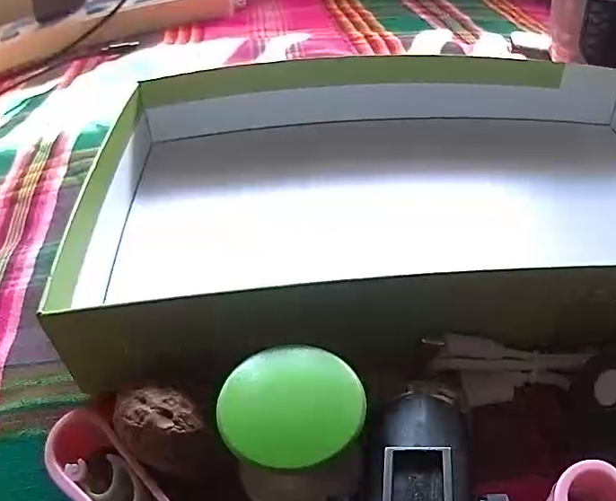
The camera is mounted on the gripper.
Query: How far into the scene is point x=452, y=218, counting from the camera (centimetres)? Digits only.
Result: 20.4
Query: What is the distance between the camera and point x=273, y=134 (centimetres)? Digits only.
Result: 25.6
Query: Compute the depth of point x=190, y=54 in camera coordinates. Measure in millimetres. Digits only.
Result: 351
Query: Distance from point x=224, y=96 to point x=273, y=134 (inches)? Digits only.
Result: 1.2
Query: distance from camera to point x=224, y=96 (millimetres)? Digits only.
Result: 249
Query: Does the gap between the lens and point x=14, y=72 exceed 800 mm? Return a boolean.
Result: false
